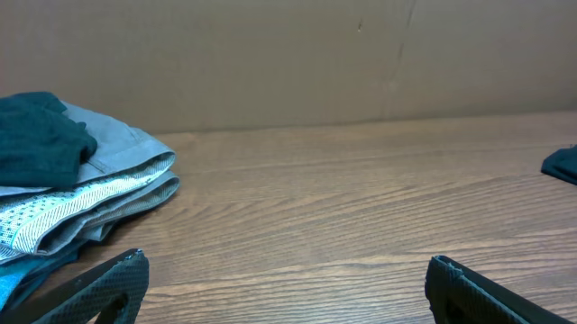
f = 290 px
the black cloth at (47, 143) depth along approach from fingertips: 0.215 m
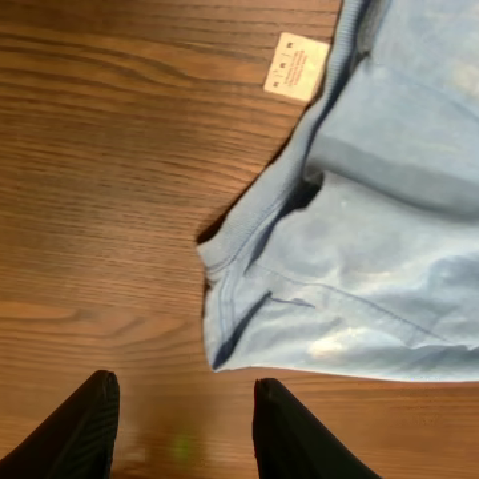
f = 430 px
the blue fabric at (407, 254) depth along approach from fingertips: 0.151 m
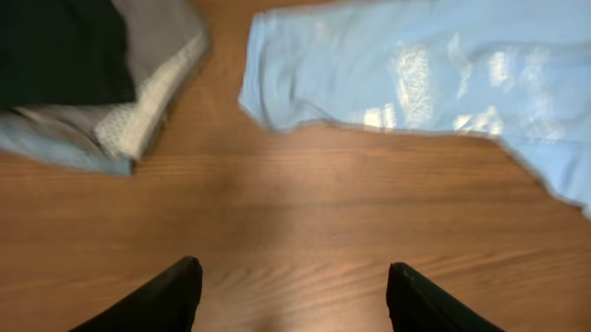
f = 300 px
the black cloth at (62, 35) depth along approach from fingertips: 0.254 m
